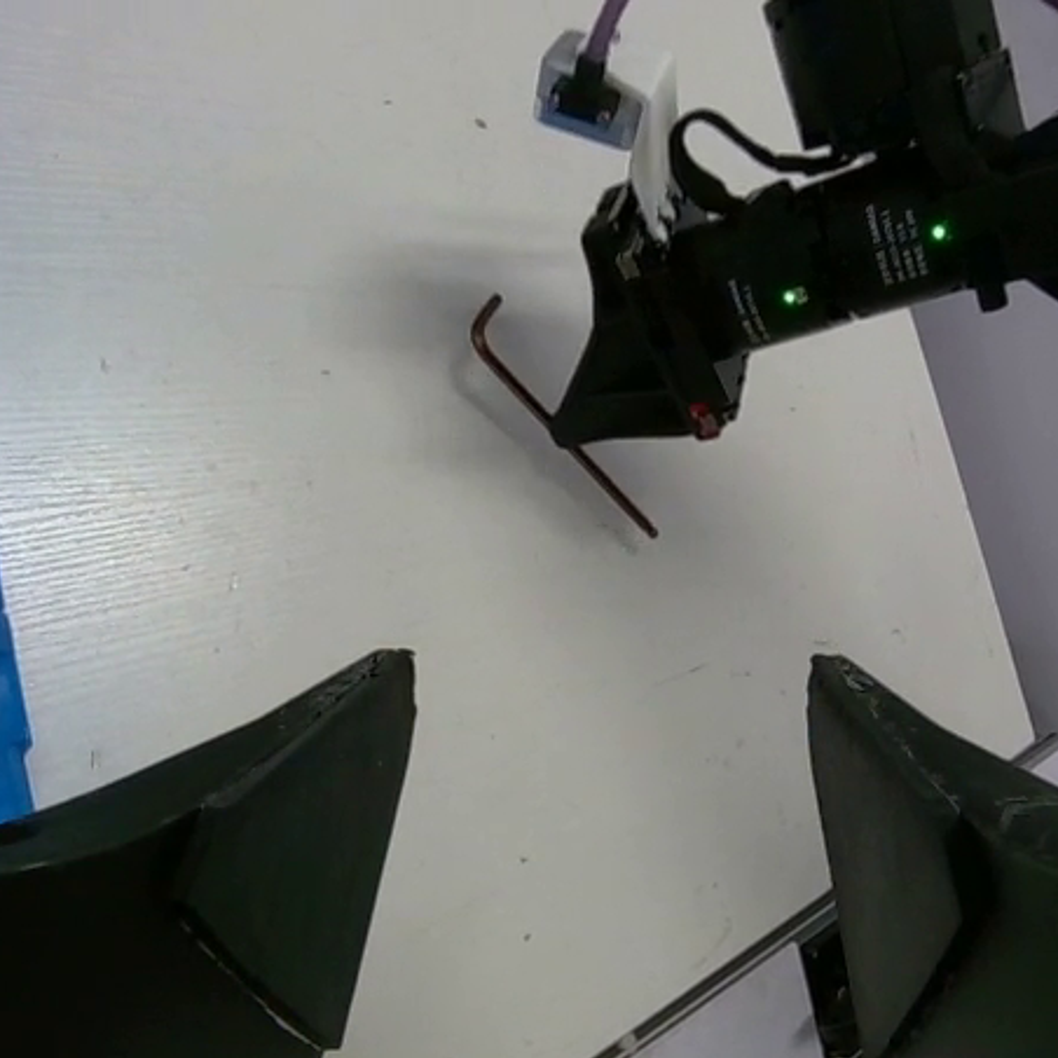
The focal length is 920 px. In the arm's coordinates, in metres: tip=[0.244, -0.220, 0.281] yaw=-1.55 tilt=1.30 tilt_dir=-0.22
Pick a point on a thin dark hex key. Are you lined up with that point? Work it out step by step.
Thin dark hex key: pixel (488, 356)
Where the gripper would land if lowered vertically: (155, 785)
Error right in the picture ≈ 0.117 m
Error up in the picture ≈ 0.222 m
Picture right, in the arm's axes = (cos(yaw), sin(yaw)) = (cos(-1.55), sin(-1.55)) = (0.021, -1.000)
Picture up, in the arm's axes = (-sin(yaw), cos(yaw)) = (1.000, 0.021)
Move = error right * picture right + error up * picture up = 0.117 * (0.021, -1.000) + 0.222 * (1.000, 0.021) = (0.224, -0.112) m
Target = tip + move = (0.244, -0.220) + (0.224, -0.112) = (0.468, -0.332) m
Length of the move = sqrt(0.224^2 + (-0.112)^2) = 0.250 m
Lined up (within 0.02 m)? 0.250 >= 0.02, so no
